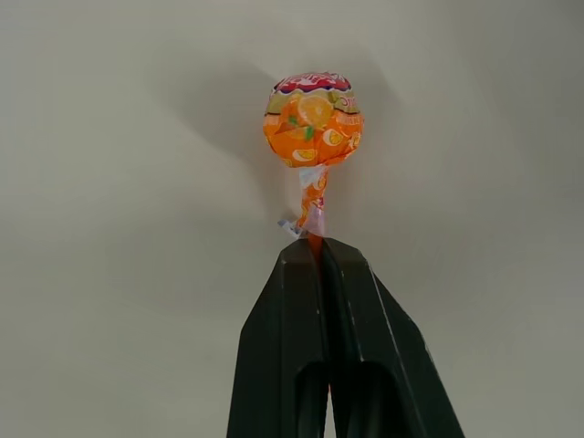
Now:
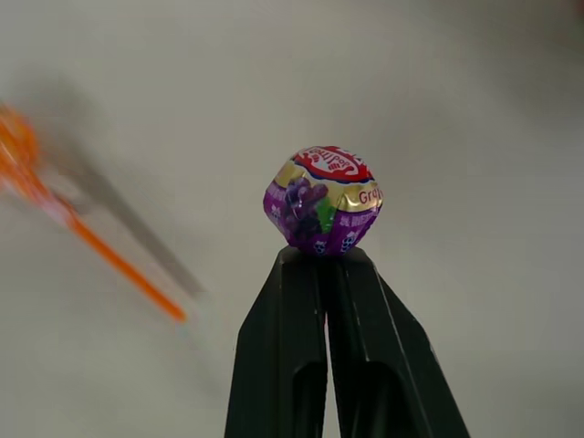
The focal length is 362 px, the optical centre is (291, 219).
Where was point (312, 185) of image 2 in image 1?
moved
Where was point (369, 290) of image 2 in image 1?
on the gripper
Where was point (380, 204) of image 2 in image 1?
moved
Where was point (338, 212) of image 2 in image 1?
moved
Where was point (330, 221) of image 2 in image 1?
moved
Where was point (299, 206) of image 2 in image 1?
moved
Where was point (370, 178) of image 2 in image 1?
moved
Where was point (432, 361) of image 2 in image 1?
on the gripper
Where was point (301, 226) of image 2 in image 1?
moved
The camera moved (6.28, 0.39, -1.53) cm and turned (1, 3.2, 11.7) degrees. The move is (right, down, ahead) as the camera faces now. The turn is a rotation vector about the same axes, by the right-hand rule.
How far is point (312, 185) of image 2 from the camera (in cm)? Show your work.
Same point in image 1: it moved, so can't triangulate
Depth by eye ≈ 7.9 cm
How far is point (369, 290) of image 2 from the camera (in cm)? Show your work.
Same point in image 1: it moves with the camera, so can't triangulate
Depth by eye ≈ 7.2 cm
